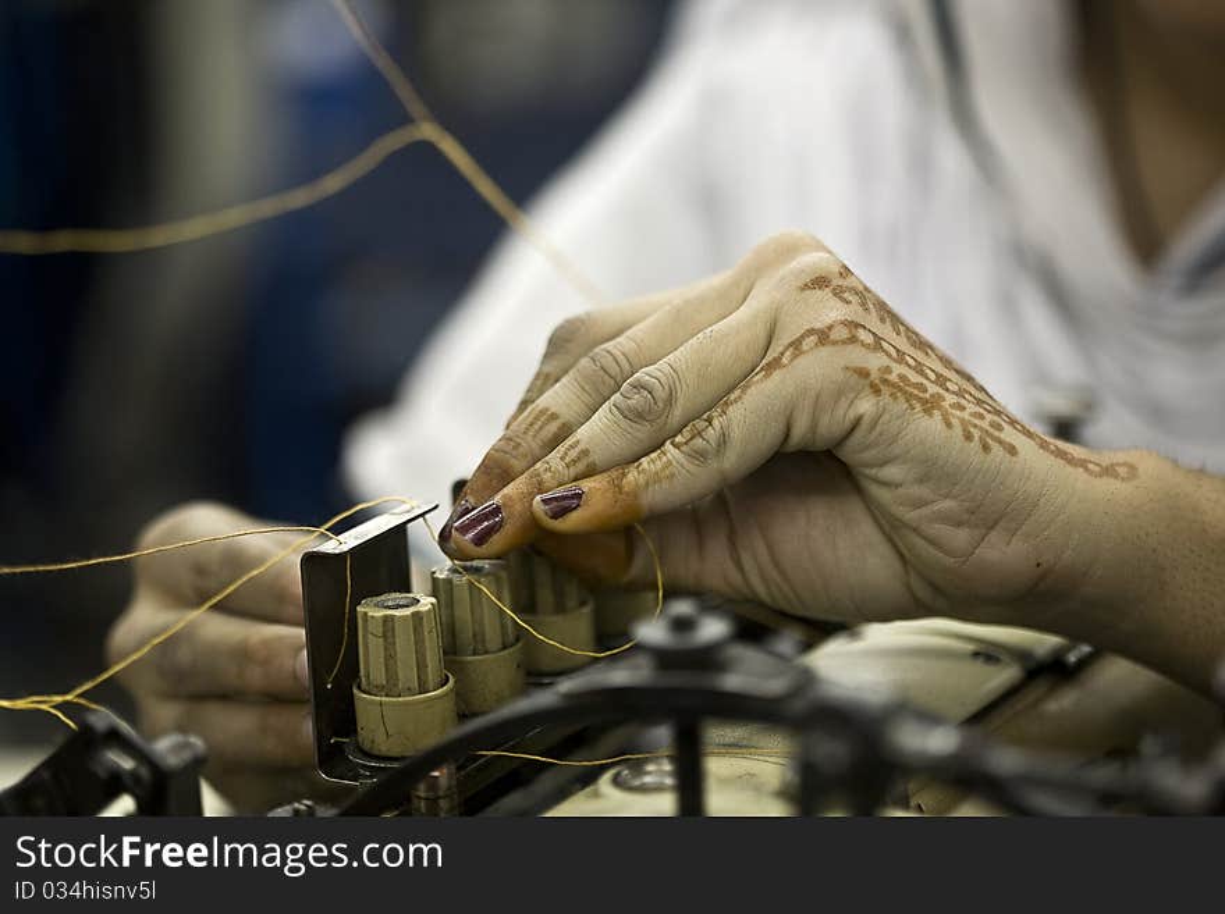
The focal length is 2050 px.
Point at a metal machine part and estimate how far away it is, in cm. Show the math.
Pixel: (337, 625)
Opposite edges: (320, 772), (370, 519)
Size in pixels = √((370 - 320)² + (772 - 519)²) = 258 px
Actual size ≈ 5.5 cm
Depth = focal length × actual size / size in pixels = 2050 × 5.5 / 258 = 43.7 cm
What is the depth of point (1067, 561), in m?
0.476
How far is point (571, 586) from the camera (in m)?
0.474
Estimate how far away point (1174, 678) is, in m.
0.498
